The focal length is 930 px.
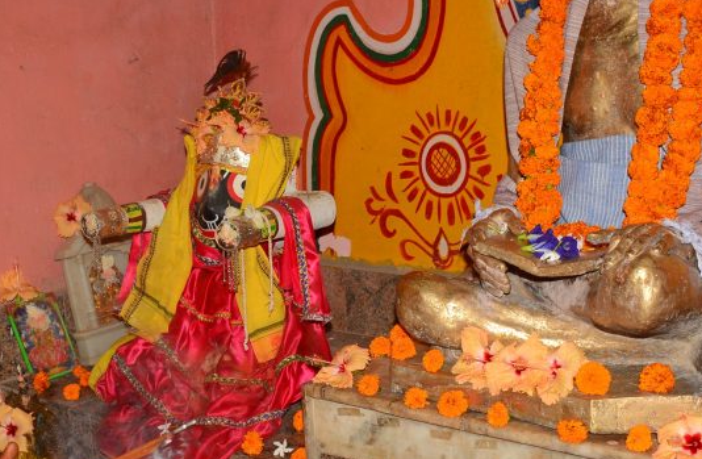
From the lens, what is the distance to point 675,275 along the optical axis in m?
3.09

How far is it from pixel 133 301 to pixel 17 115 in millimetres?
1167

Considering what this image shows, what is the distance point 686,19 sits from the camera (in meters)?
3.44

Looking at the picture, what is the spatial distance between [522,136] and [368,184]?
5.22ft

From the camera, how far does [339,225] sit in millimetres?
5348

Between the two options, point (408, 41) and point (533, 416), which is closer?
point (533, 416)

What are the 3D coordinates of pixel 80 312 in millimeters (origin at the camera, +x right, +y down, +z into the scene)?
(-1405, 433, 4725)

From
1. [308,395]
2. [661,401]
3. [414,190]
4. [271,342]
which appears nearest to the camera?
[661,401]

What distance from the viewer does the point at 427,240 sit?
505 centimetres

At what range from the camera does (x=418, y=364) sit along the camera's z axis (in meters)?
3.48

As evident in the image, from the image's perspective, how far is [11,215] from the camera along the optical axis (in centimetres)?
470

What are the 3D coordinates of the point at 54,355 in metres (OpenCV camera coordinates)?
(-1.56, 0.67, 4.75)

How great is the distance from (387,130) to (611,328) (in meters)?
2.20

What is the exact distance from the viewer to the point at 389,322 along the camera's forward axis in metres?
5.12

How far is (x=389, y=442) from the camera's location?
11.1 feet

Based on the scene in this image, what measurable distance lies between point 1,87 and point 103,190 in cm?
80

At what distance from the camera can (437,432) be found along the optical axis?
3.26 m

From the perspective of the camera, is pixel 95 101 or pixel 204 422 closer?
pixel 204 422

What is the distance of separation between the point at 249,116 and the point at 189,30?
150cm

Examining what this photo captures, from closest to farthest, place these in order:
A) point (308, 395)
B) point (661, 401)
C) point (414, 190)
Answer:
point (661, 401)
point (308, 395)
point (414, 190)

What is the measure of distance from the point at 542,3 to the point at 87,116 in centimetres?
257

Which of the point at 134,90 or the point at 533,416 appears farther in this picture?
the point at 134,90

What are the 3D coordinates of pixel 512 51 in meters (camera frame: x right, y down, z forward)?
(0.64, -0.72, 3.91)
